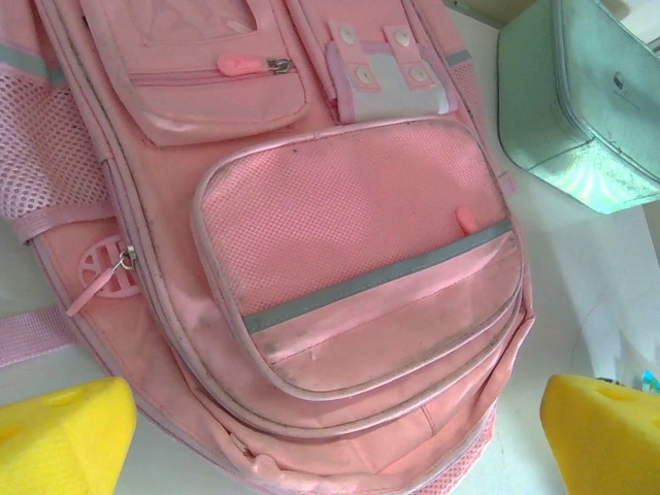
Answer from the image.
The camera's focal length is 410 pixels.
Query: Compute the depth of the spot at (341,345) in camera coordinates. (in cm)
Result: 21.4 cm
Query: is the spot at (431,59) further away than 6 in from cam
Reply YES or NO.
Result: YES
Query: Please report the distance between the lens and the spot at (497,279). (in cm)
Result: 27.1 cm
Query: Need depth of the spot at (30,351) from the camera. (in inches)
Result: 8.6 in
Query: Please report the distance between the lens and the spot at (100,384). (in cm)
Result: 8.6 cm
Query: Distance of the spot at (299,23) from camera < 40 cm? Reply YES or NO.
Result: YES
